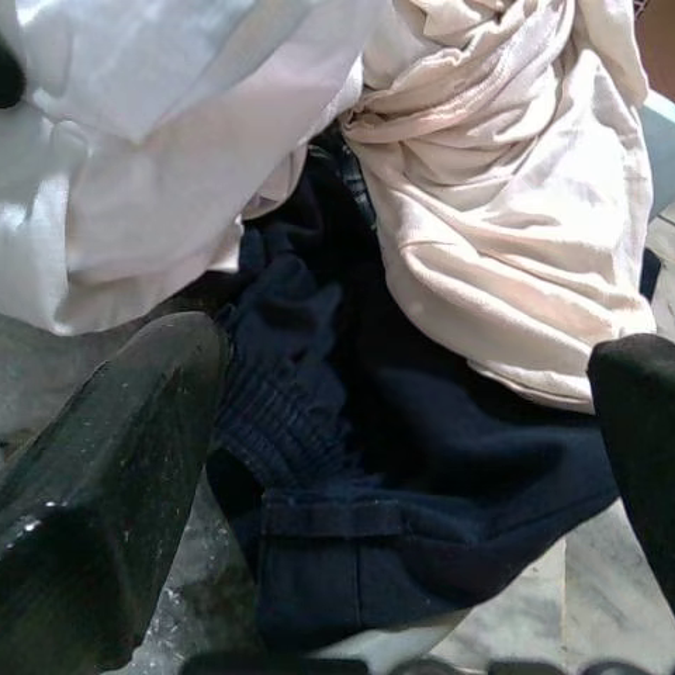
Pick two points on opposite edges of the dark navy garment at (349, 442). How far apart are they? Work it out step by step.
True size ≈ 14.4 cm
Edge pixels: (225, 308), (493, 597)
Apparent size = √((493 - 225)² + (597 - 308)²) = 394 px
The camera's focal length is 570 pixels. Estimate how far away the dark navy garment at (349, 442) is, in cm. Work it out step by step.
Depth = focal length × true size / apparent size = 570 × 14.4 / 394 = 20.8 cm
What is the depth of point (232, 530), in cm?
23.0
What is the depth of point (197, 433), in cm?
8.5
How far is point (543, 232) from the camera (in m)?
0.22
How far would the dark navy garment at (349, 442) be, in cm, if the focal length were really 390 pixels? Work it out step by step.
Depth = focal length × true size / apparent size = 390 × 14.4 / 394 = 14.3 cm
